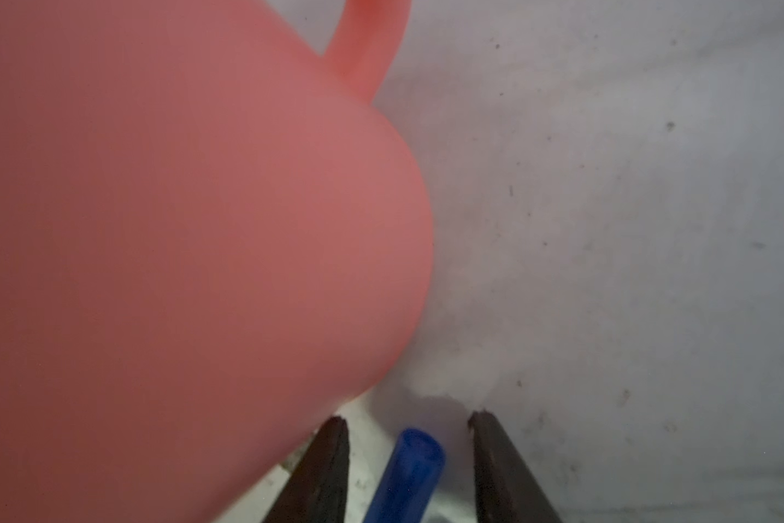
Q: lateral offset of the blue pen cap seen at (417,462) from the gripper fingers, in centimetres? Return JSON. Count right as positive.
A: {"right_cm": 0.4}
